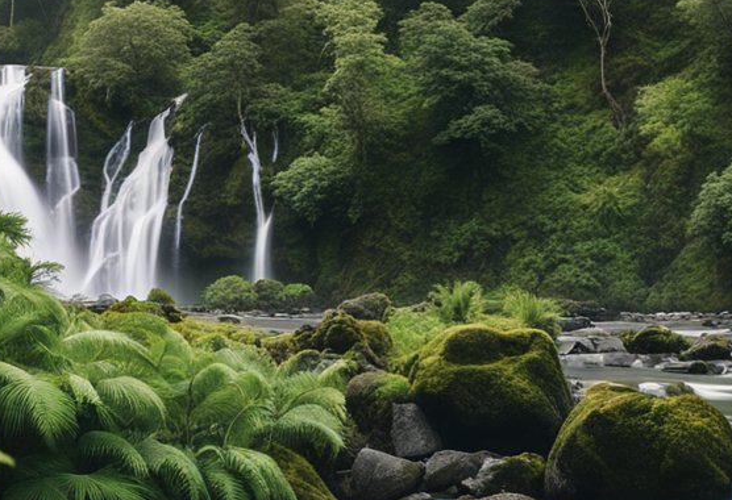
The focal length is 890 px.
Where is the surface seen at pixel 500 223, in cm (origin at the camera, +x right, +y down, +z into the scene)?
(557, -116, 3717)

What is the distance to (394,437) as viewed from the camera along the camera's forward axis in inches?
435

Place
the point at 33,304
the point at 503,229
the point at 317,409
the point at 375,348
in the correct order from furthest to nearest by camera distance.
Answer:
the point at 503,229 → the point at 375,348 → the point at 317,409 → the point at 33,304

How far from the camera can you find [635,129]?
36.7 meters

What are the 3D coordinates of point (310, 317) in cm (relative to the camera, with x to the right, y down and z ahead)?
(-191, 225, 3032)

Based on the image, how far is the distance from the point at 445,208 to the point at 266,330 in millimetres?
15911

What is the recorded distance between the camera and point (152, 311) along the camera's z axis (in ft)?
47.0

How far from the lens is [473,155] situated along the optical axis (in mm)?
38520

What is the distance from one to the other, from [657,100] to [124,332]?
3055 cm

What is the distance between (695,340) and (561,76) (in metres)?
20.5

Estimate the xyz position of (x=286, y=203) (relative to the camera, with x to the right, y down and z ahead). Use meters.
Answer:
(-3.48, -2.07, 38.65)

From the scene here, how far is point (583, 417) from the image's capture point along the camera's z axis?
9577 millimetres

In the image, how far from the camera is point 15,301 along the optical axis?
22.6ft

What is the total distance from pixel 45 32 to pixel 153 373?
52.5 meters

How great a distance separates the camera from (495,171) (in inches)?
1506

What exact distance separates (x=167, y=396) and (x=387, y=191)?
103ft

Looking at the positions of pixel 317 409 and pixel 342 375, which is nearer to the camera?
pixel 317 409

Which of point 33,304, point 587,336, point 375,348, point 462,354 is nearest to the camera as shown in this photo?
point 33,304

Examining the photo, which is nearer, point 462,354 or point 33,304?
point 33,304

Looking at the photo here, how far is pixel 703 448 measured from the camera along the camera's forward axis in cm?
954

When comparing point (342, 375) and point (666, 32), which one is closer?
point (342, 375)

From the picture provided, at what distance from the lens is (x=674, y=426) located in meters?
9.51

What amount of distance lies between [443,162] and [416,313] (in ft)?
56.8
